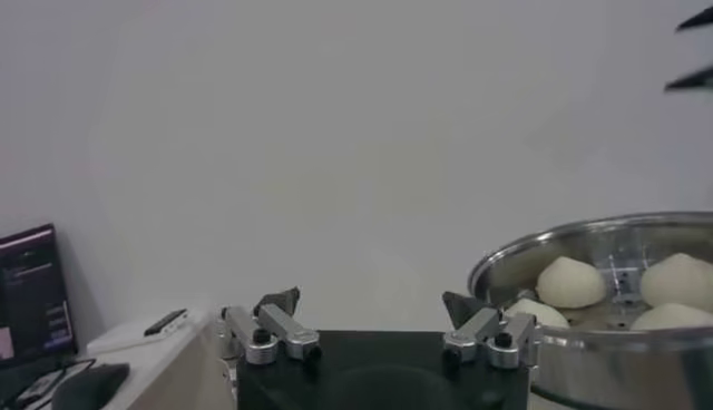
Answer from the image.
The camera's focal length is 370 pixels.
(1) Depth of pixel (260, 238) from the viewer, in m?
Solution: The camera is 0.699m from pixel (260, 238).
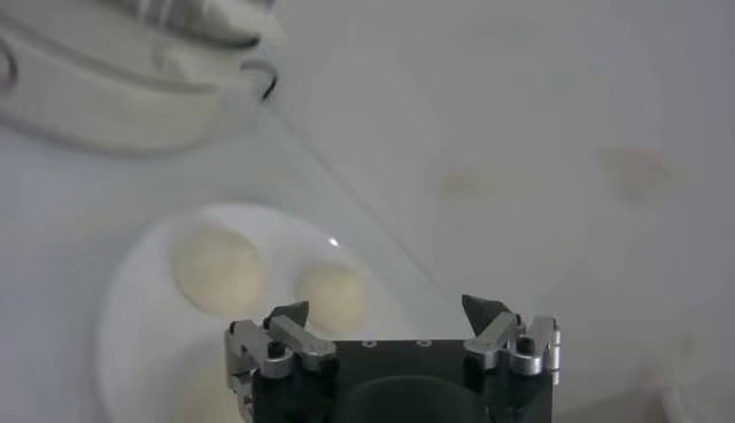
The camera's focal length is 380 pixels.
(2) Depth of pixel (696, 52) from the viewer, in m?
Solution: The camera is 0.439m from pixel (696, 52).
